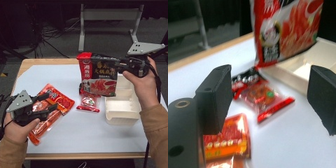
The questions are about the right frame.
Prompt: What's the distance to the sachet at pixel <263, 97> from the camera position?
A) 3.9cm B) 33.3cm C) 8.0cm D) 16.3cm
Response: B)

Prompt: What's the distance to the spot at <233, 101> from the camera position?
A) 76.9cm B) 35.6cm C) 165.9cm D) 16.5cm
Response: B)

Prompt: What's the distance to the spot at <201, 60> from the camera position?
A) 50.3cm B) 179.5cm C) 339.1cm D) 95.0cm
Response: A)

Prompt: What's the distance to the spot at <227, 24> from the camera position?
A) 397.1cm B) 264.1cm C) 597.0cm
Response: B)

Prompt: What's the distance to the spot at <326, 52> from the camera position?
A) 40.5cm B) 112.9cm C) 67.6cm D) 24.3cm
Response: A)

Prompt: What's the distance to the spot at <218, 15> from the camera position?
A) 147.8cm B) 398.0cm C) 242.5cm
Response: C)

